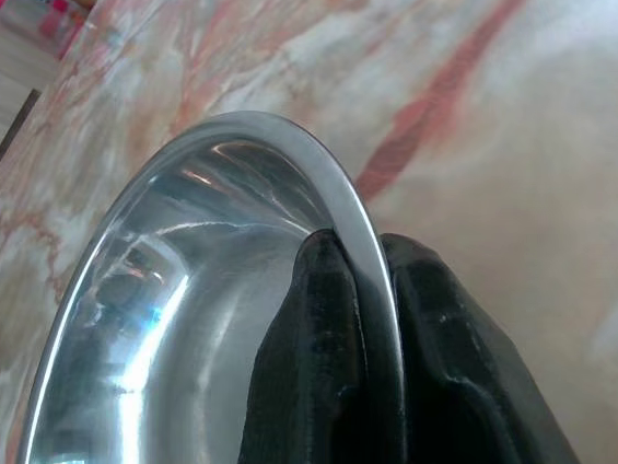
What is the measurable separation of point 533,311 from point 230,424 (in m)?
0.11

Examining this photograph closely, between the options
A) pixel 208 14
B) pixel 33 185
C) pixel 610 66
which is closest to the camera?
pixel 610 66

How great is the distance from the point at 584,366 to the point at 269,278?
98 mm

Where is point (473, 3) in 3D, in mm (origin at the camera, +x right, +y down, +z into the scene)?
(56, -78, 147)

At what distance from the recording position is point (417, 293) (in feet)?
0.23

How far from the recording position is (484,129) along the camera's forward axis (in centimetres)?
12.5

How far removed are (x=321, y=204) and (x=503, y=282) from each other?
0.151 ft

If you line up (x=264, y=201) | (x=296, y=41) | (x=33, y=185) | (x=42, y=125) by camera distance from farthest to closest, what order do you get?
(x=42, y=125) → (x=33, y=185) → (x=296, y=41) → (x=264, y=201)

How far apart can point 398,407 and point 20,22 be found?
4.273ft

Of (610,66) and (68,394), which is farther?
(68,394)

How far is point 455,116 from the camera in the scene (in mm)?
134

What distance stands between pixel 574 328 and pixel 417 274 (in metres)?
0.04

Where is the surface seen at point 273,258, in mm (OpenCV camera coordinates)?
(-12, 9, 157)

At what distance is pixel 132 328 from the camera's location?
0.604 feet

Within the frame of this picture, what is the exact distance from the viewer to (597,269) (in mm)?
93

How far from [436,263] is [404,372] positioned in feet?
0.07

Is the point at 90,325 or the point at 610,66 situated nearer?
the point at 610,66

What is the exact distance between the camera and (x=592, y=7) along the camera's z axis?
0.12m

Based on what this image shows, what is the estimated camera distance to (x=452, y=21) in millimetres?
151

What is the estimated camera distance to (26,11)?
1.07m

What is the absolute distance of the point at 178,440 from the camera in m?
0.16

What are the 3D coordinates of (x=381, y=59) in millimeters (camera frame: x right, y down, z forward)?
(28, -66, 168)

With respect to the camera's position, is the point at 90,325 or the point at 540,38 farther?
the point at 90,325
